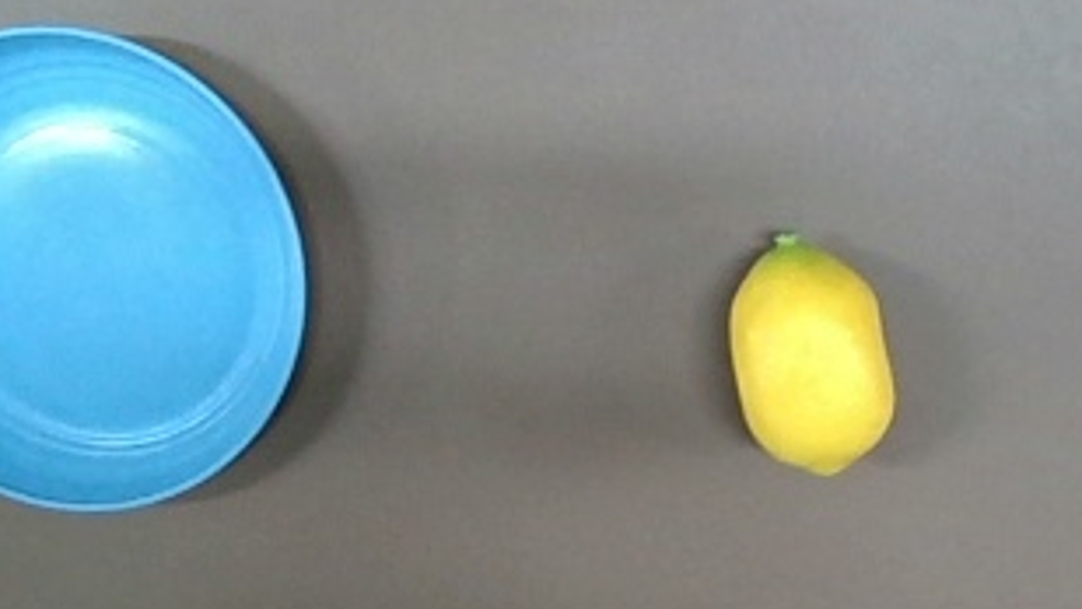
Which is bigger in real life, the lemon or the blue plate at column 64, row 243?
The blue plate
in this photo, which way does the lemon have to slide to end up at the blue plate at column 64, row 243: right or left?
Left
With the lemon as the fixed target, is the blue plate at column 64, row 243 moved down or up in the image?
Down
